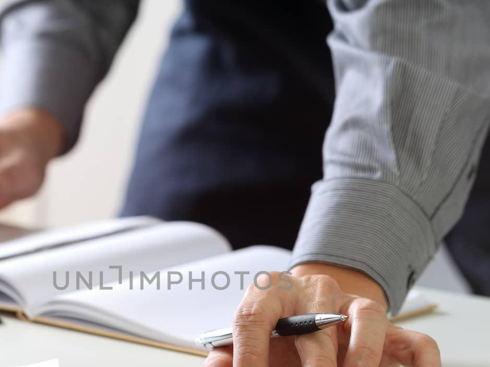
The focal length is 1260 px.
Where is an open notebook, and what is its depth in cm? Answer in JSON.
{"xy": [105, 279], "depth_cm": 100.3}
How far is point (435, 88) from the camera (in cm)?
91.1
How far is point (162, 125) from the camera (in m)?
1.429
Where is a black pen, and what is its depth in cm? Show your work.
Position in the image: (279, 328)
Opposite edges: (196, 341), (346, 316)
Size in the image = √((346 − 196)² + (341 − 316)²) = 152 px
Actual size ≈ 8.9 cm
Depth = focal length × actual size / size in the image = 1260 × 8.9 / 152 = 73.8 cm
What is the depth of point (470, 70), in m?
0.944
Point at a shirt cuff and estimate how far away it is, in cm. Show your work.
Position in the image: (367, 233)
Opposite edges: (309, 207), (428, 260)
Size in the image = √((428 − 309)² + (260 − 207)²) = 130 px
Actual size ≈ 9.1 cm
Depth = focal length × actual size / size in the image = 1260 × 9.1 / 130 = 88.2 cm
